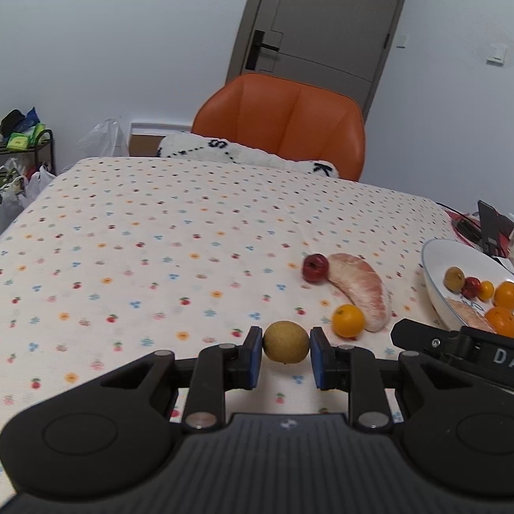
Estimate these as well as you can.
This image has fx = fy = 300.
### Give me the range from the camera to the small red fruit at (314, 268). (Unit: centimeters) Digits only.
25.6

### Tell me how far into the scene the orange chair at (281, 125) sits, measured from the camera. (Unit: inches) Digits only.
30.3

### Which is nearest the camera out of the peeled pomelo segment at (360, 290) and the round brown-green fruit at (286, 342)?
round brown-green fruit

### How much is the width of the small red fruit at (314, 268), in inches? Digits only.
0.9

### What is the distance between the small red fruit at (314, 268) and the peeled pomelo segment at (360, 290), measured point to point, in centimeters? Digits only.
4.4

